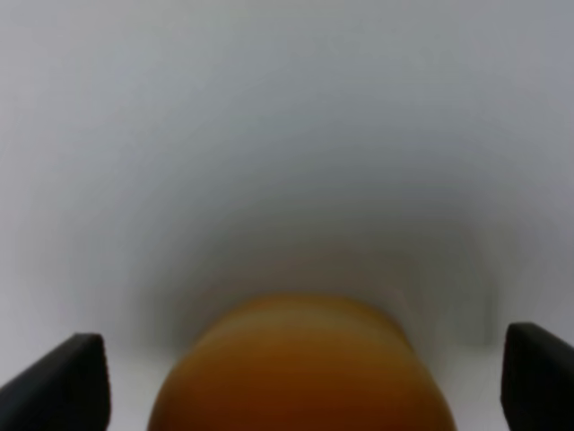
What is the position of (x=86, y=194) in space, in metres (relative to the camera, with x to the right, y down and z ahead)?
(-0.047, -0.006, 0.127)

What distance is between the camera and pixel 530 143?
12.0 centimetres

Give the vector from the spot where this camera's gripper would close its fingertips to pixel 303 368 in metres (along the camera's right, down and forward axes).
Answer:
(-0.001, -0.002, -0.016)

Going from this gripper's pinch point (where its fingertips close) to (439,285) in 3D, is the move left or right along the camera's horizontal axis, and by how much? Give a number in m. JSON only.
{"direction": "right", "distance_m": 0.033}

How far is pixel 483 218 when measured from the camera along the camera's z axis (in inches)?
4.94

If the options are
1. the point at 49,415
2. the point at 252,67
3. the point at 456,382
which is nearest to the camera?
the point at 49,415

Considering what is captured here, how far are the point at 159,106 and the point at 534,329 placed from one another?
92mm

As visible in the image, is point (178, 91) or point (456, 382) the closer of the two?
point (178, 91)

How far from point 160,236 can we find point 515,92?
8.6 cm

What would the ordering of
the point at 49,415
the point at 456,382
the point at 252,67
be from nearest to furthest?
the point at 49,415
the point at 252,67
the point at 456,382

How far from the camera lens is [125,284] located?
5.28 inches

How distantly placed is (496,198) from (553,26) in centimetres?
3.8

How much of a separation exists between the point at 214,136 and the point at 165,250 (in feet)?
0.10

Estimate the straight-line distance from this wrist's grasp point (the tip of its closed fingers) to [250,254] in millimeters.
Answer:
28

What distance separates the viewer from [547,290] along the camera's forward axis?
0.13 meters

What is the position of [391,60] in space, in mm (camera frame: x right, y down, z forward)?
(22, -34, 115)

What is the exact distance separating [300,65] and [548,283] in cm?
7.8

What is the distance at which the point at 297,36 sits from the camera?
4.50 inches

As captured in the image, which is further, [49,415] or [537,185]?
[537,185]

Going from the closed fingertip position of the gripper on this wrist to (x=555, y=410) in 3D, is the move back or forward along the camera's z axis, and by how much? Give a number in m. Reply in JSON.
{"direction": "back", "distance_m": 0.022}

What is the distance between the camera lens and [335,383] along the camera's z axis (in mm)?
101

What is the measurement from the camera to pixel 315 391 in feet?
0.33

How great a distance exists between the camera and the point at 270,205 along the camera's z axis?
126mm

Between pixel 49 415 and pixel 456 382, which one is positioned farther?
pixel 456 382

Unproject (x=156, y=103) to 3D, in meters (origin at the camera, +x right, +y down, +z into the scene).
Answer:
(-0.029, -0.026, 0.120)

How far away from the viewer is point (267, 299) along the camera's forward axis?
13.0 cm
